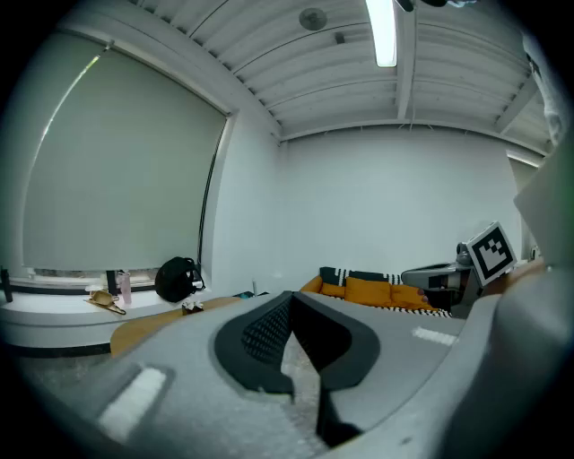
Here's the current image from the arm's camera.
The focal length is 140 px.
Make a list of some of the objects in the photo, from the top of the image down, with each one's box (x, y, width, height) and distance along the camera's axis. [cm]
black backpack: [155, 257, 50, 45], 86.7 cm
orange cushion: [300, 275, 23, 18], 142.1 cm
orange cushion: [344, 277, 47, 30], 126.5 cm
orange cushion: [320, 282, 25, 17], 147.8 cm

